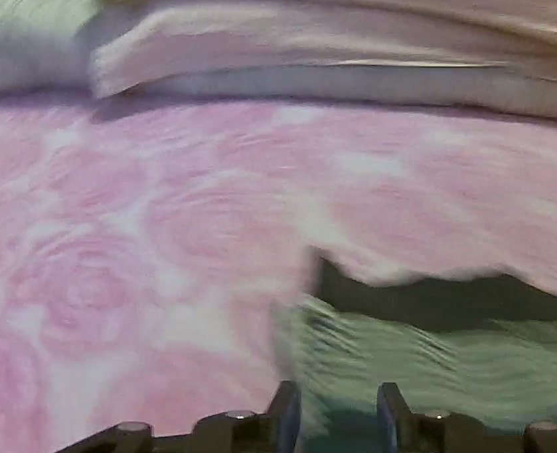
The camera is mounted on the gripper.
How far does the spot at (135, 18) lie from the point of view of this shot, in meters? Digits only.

0.530

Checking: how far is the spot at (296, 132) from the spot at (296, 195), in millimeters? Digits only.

129

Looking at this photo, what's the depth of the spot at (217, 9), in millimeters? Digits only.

534

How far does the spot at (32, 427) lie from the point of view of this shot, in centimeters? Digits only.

21.1

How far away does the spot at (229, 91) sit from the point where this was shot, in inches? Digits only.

22.9

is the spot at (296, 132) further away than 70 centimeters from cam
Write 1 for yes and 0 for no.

0

